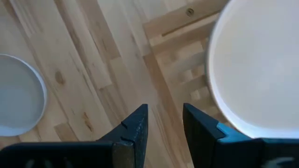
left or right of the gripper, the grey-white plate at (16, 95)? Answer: Left.
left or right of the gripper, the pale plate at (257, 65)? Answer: Right.
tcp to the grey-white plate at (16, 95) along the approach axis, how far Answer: 0.226m from the fingertips.
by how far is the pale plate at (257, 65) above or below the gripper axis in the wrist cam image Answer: A correction of 0.016m up.
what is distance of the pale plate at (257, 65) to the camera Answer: It's about 0.166m away.
